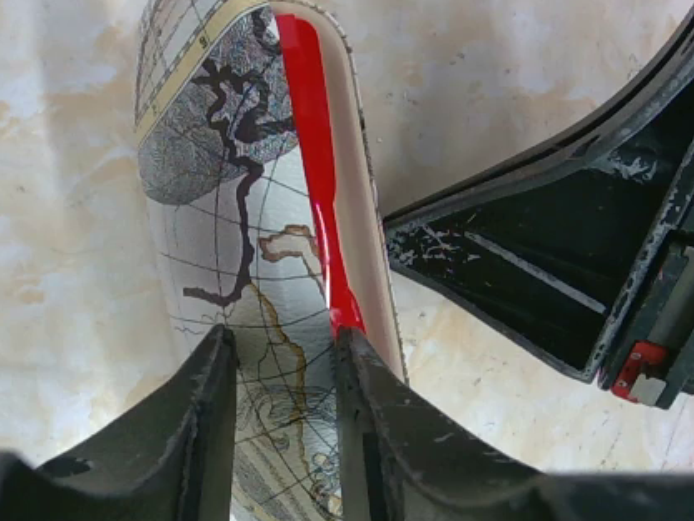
which farther the surface at x=405, y=471 vs the open grey map-patterned case at x=227, y=193	open grey map-patterned case at x=227, y=193
closer to camera (the surface at x=277, y=260 vs the surface at x=107, y=338)	surface at x=277, y=260
extra depth of the surface at x=483, y=110 over the surface at x=531, y=220 (millimetres)	63
depth reading for the surface at x=232, y=268 (millimetres)	142
depth of the surface at x=135, y=32 (millimetres)	192
distance between the surface at x=531, y=220 and the surface at x=405, y=471 (millimetres)	133
3D distance between the surface at x=277, y=260 and the open grey map-patterned case at x=227, y=193 (millimetres)	18
